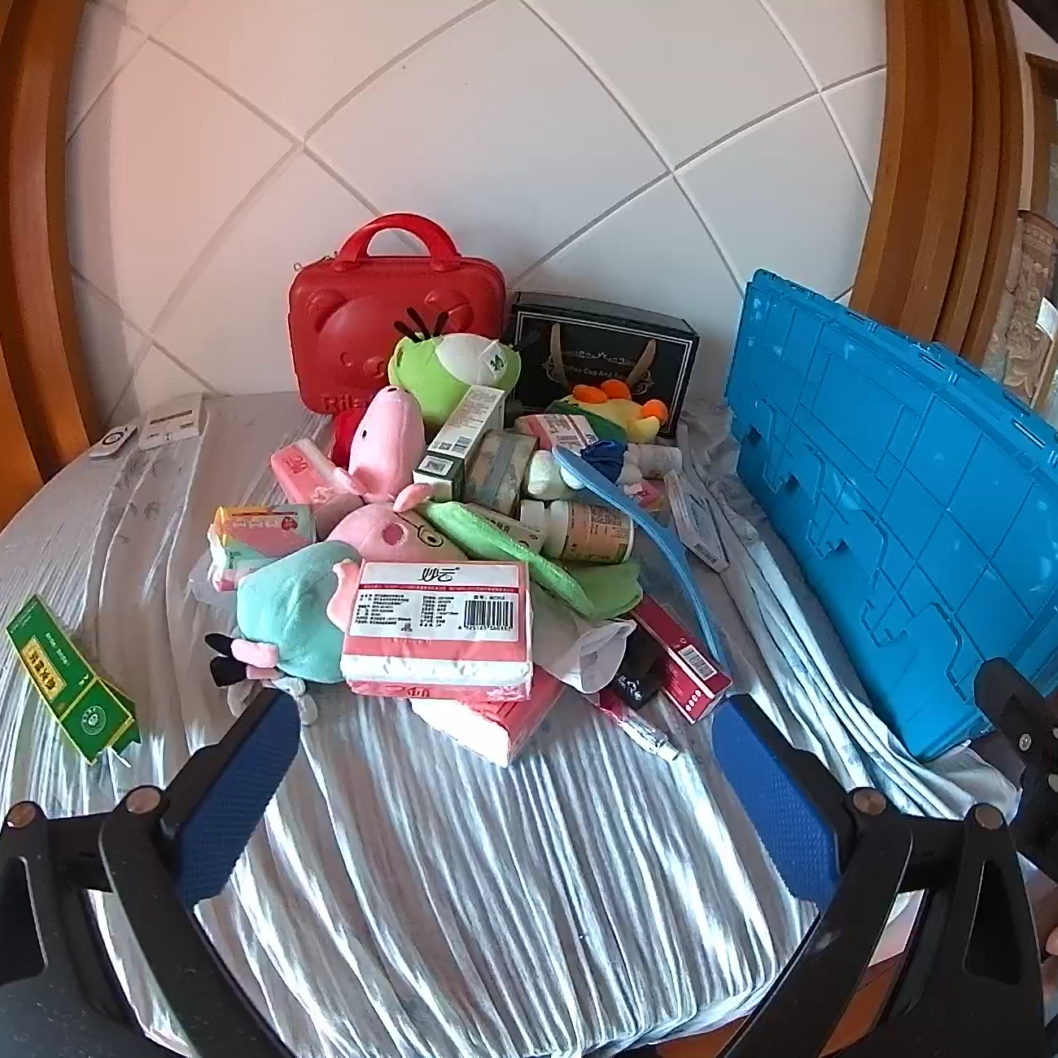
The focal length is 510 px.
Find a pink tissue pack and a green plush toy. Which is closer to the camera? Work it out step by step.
Pink tissue pack: at (432, 630), depth ≈ 31.9 cm
Green plush toy: at (437, 369), depth ≈ 47.1 cm
Depths: 31.9 < 47.1
Closer to the camera: pink tissue pack
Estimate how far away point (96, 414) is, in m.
0.651
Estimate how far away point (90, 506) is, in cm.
47.9
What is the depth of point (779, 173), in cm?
58.6
